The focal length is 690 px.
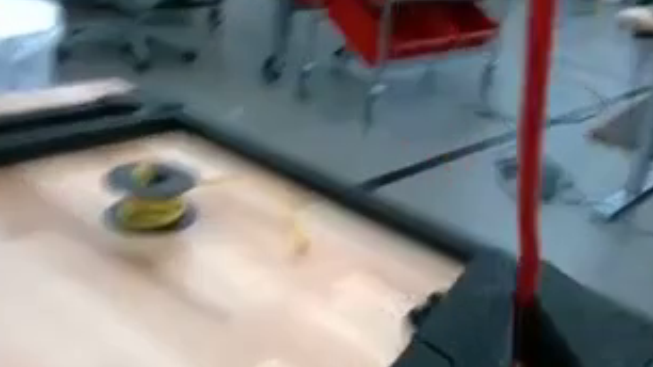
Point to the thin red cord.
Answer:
(543, 13)

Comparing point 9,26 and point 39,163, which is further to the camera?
point 9,26

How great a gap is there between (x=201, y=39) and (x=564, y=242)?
8.854 feet

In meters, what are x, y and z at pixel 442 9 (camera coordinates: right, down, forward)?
(0.615, -0.913, 3.566)

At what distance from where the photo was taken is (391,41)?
3.259m

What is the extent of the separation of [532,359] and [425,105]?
3524 mm

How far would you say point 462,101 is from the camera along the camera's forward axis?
12.149ft

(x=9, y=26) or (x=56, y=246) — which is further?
(x=9, y=26)

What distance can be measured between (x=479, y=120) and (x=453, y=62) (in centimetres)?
89.7

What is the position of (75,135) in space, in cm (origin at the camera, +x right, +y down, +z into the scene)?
(-22.7, -4.5, 69.1)

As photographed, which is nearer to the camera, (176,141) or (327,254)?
(327,254)

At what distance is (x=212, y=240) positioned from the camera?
559 mm

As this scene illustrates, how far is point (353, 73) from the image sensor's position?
3593 mm

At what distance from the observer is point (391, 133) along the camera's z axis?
10.242 ft

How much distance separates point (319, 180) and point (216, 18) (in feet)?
13.278

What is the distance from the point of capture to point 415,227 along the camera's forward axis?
0.579 meters

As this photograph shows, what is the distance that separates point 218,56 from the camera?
13.004 feet

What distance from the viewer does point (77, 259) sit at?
0.521 meters
